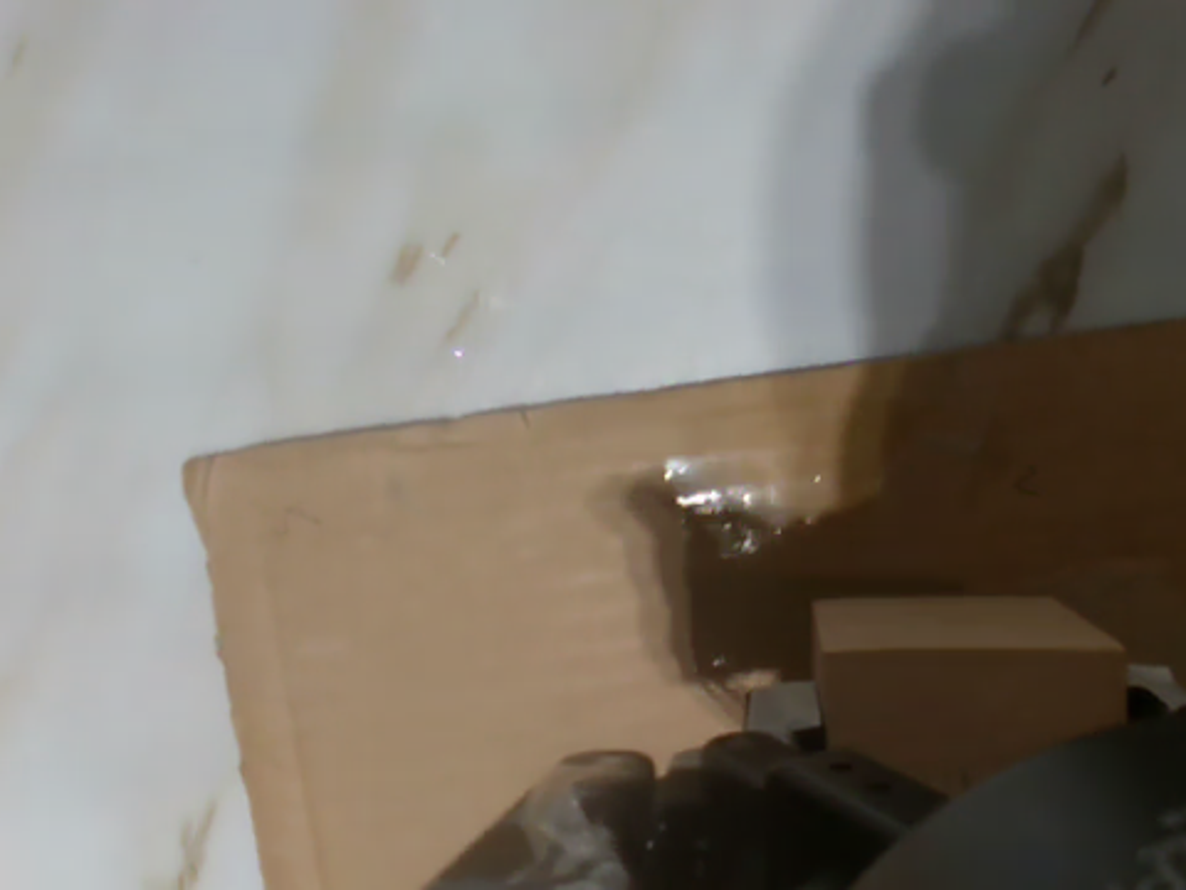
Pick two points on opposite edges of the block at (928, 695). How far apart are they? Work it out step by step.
Actual size ≈ 4.4 cm
Endpoints: (819, 695), (1125, 695)
Size in the image = 1125 - 819 = 306 px
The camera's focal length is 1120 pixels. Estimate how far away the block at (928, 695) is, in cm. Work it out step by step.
Distance = focal length × actual size / size in the image = 1120 × 4.4 / 306 = 16.1 cm
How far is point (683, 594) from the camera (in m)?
0.250
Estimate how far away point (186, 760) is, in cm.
25.5
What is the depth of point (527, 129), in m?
0.244
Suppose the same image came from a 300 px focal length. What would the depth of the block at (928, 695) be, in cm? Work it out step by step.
Distance = focal length × actual size / size in the image = 300 × 4.4 / 306 = 4.3 cm
